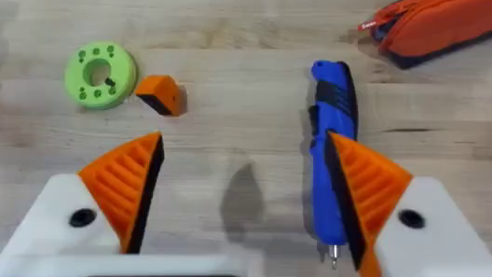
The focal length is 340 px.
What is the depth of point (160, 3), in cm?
46.8
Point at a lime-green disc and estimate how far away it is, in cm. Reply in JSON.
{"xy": [102, 95], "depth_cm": 42.2}
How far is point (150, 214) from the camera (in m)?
0.406
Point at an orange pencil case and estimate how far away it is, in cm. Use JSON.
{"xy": [479, 4], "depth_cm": 33.9}
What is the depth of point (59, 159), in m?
0.430
